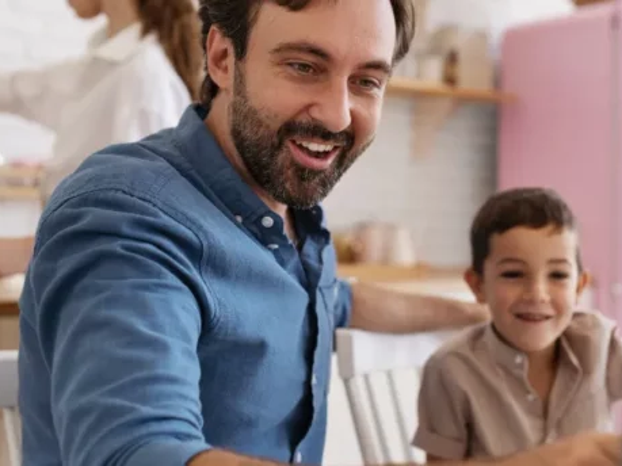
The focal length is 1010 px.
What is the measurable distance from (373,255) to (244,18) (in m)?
2.39

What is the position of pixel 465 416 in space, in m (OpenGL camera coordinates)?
(0.20, -0.23, -1.27)

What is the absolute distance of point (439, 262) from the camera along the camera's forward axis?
388 cm

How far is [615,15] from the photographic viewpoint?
3.54 meters

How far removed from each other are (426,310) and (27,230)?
173 centimetres

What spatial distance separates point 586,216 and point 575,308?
7.78 feet

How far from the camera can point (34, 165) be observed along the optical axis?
2773 mm

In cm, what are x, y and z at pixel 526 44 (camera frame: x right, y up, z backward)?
(84, 73, -386)

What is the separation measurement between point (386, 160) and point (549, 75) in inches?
27.9

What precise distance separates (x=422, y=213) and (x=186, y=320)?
3.08m

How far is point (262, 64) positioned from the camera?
3.40 feet

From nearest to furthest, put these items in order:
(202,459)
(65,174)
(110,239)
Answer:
1. (202,459)
2. (110,239)
3. (65,174)

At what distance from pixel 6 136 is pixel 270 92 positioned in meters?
1.95

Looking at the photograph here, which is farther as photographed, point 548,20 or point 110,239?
point 548,20

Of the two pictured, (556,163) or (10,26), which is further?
(556,163)

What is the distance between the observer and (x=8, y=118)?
9.25 feet

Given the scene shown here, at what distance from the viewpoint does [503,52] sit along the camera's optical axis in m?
3.96

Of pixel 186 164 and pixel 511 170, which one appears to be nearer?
pixel 186 164

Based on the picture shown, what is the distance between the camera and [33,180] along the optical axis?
277 cm

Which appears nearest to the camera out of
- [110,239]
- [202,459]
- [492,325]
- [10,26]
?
[202,459]

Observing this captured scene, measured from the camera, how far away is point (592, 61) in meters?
3.62

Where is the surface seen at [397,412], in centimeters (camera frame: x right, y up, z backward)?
(12, -24, -137)

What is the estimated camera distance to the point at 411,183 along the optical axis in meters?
3.82
